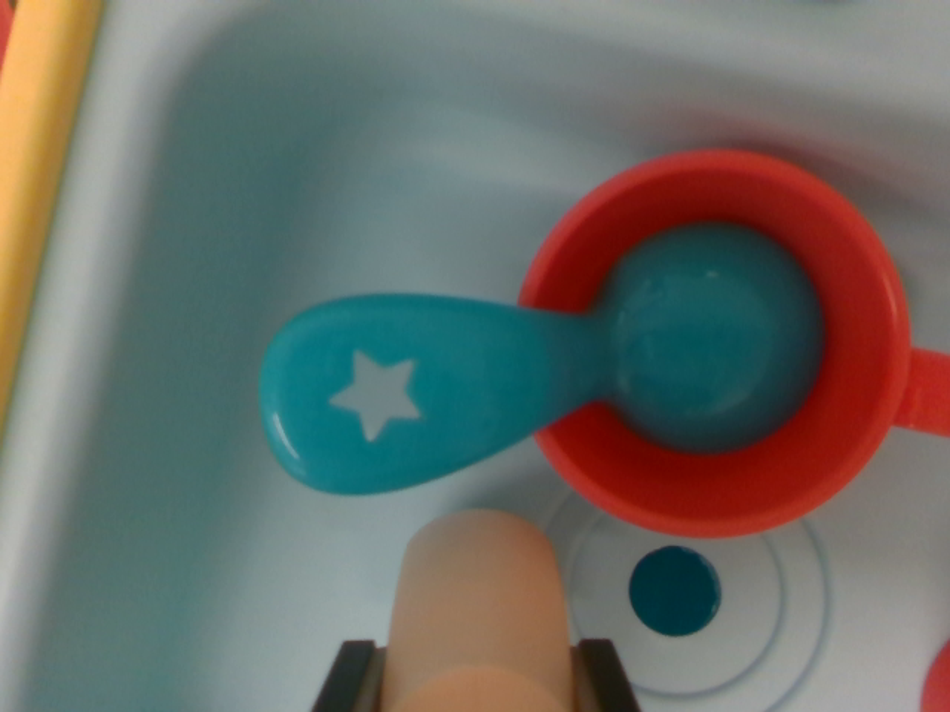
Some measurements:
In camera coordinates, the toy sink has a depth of 6 inches.
